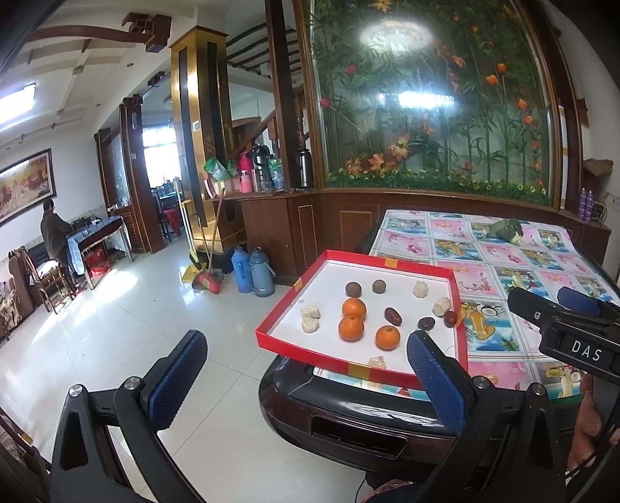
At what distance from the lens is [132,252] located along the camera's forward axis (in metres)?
3.186

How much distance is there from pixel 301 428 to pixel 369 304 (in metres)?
0.211

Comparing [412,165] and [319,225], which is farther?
[319,225]

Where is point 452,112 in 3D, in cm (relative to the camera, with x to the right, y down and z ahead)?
(92.3, -95.2, 109.3)

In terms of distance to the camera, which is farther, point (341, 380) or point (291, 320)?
point (291, 320)

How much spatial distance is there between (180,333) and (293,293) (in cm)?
147.0

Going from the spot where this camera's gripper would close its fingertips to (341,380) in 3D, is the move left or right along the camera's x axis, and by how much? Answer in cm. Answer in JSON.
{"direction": "right", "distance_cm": 3.9}

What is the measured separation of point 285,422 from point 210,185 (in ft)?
6.575

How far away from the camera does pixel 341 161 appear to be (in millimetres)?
1554

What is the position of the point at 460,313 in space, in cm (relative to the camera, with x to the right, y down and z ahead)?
(21.9, 7.4, 28.6)

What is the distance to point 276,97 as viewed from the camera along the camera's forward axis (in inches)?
55.95

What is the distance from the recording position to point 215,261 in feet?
7.203

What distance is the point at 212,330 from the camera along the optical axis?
4.895 feet

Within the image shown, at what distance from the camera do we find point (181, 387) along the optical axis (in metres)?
0.076

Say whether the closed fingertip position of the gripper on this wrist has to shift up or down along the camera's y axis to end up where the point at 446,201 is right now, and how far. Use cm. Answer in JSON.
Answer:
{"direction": "up", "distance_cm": 41.5}

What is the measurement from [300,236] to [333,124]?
2.793 feet

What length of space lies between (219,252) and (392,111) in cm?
187.1

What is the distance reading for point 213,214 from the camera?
2001mm

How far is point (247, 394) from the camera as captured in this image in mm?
1020

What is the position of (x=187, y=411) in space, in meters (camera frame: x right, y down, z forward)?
(-0.592, 0.743, 0.903)

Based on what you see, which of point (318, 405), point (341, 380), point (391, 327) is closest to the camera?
point (318, 405)

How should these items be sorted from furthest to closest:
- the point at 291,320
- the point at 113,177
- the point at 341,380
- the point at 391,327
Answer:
the point at 113,177
the point at 291,320
the point at 391,327
the point at 341,380

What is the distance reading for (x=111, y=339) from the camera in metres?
1.379

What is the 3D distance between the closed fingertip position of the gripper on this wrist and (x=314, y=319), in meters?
0.195

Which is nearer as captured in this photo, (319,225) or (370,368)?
(370,368)

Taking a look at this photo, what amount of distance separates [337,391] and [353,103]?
5.416 ft

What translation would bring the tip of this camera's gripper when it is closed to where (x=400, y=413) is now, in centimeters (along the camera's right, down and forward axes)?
(9.6, 12.0, 6.5)
